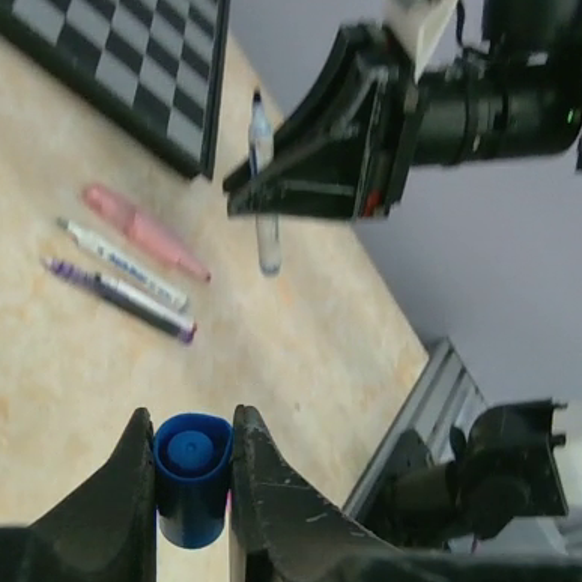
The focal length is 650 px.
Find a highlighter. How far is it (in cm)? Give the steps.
Location: (107, 202)
Edges: (88, 186), (205, 280)
Apparent size = sqrt((205 - 88)^2 + (280 - 186)^2) = 150 px
True size: about 11.5 cm
Depth = focal length * true size / apparent size = 650 * 11.5 / 150 = 49.8 cm
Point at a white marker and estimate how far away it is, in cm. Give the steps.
Location: (89, 239)
Edges: (57, 219), (185, 306)
Apparent size = sqrt((185 - 57)^2 + (306 - 219)^2) = 155 px
True size: about 10.8 cm
Depth = focal length * true size / apparent size = 650 * 10.8 / 155 = 45.3 cm
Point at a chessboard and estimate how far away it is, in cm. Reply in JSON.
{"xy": [125, 35], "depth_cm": 53.4}
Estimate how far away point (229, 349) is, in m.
0.499
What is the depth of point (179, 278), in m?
0.491
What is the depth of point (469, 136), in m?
0.366
